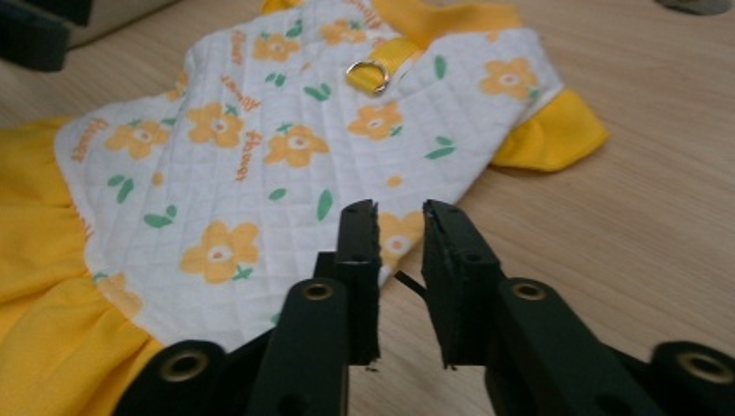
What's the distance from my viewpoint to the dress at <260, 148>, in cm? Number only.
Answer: 18.2
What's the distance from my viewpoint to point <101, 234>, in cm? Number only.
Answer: 16.0
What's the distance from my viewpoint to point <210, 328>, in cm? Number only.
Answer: 13.3
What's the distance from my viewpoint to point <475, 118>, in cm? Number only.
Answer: 18.0
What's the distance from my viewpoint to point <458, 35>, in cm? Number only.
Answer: 21.4
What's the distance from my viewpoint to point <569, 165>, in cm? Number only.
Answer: 18.1
